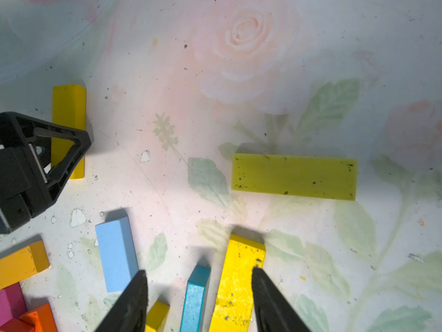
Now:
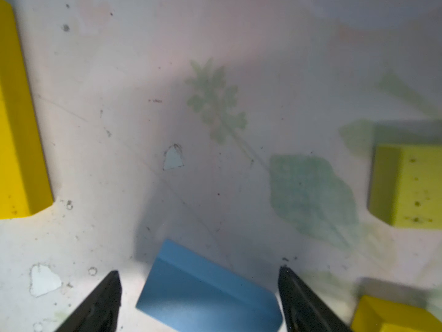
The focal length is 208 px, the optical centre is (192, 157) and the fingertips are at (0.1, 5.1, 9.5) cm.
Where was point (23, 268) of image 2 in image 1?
[68, 210]
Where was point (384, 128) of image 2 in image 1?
[238, 147]
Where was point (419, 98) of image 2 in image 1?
[252, 134]
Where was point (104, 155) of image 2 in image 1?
[115, 153]
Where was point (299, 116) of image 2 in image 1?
[201, 139]
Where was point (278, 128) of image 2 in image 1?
[191, 145]
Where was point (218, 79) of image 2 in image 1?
[167, 121]
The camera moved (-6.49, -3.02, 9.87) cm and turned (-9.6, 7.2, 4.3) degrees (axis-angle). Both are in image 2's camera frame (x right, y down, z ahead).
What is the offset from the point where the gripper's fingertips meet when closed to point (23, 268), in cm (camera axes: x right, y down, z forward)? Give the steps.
Same point in image 1: (68, 210)
Lens distortion: small
Corrected for the turn = (68, 210) rotated by (9.6, -7.2, -4.3) degrees = (38, 188)
Disparity in y = 188 - 268 = -80 px
Pixels from centre = 188 - 157 = 31 px
Depth = (focal length × move down - pixels from centre × move ahead) / disparity = (208 × (-3.02) - 31 × 9.87) / (-80) = (-628.16 - 305.97) / (-80) = -934.13 / (-80) = 11.7 cm
Right of the camera ≈ -9.6 cm
Down from the camera ≈ 5.9 cm
From the fingertips = (right, down, depth) - fingertips = (-9.6, 5.9, 11.7) - (0.1, 5.1, 9.5) = (-9.7, 0.8, 2.2) cm
Between the fingers? no
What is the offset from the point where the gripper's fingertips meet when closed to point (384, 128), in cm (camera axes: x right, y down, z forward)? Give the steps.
Same point in image 1: (238, 147)
Lens distortion: small
Corrected for the turn = (238, 147) rotated by (9.6, -7.2, -4.3) degrees = (210, 109)
Disparity in x = 210 - 384 = -174 px
Pixels from centre = 210 - 192 = 18 px
Depth = (focal length × move right - pixels from centre × move ahead) / disparity = (208 × (-6.49) - 18 × 9.87) / (-174) = (-1349.92 - 177.66) / (-174) = -1527.58 / (-174) = 8.8 cm
Right of the camera = (x - centre x) × depth / focal length = (384 - 192) × 8.8 / 208 = 8.1 cm
Down from the camera = (y - centre y) × depth / focal length = (128 - 157) × 8.8 / 208 = -1.2 cm
From the fingertips = (right, down, depth) - fingertips = (8.1, -1.2, 8.8) - (0.1, 5.1, 9.5) = (8.0, -6.3, -0.7) cm
Between the fingers? no
